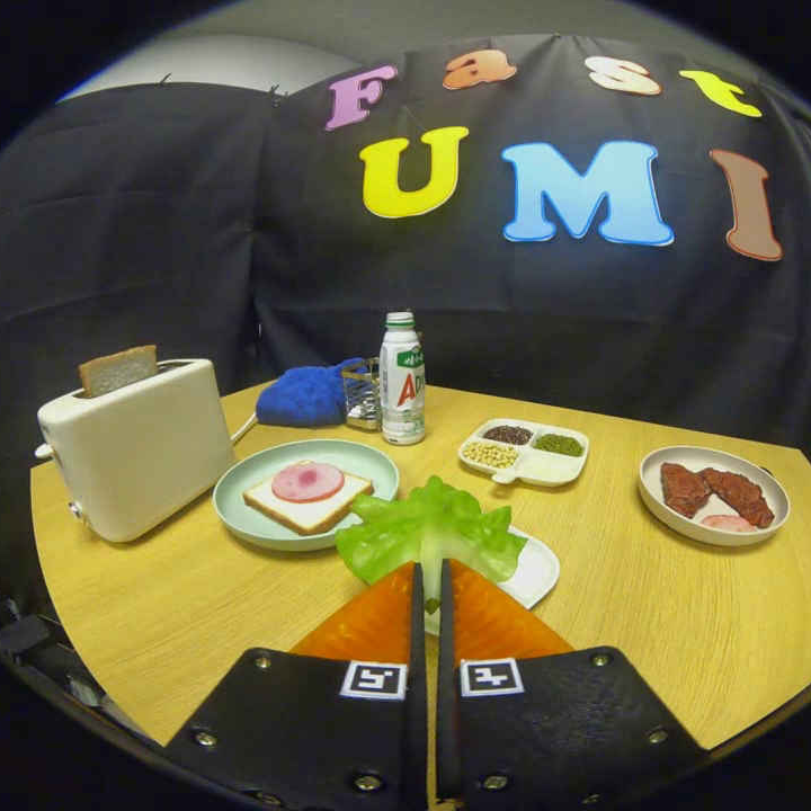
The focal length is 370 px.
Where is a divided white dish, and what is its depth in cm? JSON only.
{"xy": [532, 468], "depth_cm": 43.2}
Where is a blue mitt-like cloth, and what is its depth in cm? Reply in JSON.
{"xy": [306, 397], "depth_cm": 58.1}
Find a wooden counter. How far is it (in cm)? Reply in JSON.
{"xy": [694, 632], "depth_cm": 18.2}
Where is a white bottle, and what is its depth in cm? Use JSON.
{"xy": [402, 384], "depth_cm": 48.8}
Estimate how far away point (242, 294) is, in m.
1.044
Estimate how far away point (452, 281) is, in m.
0.777
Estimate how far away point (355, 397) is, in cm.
57.7
